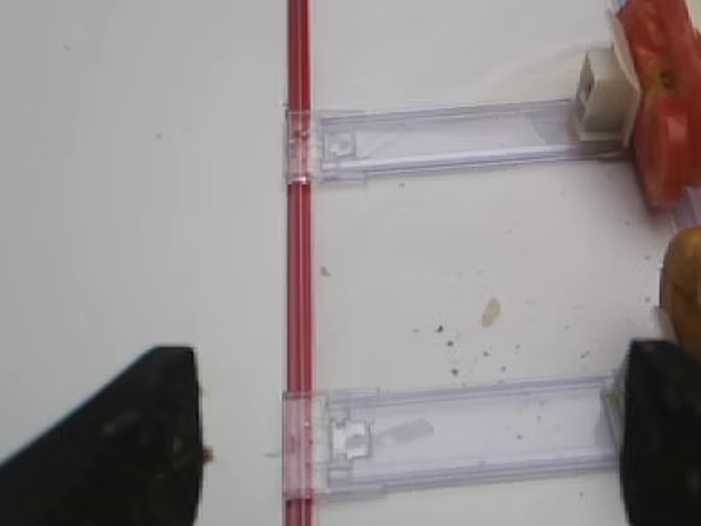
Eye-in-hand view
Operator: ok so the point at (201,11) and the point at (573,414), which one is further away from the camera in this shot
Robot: The point at (201,11).
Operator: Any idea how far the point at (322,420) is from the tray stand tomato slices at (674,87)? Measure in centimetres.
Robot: About 18.8cm.
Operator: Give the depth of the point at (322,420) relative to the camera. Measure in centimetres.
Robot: About 34.4cm.
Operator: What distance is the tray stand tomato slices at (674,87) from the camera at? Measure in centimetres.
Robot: About 33.8cm.
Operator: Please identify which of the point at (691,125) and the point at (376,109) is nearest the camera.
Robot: The point at (691,125).
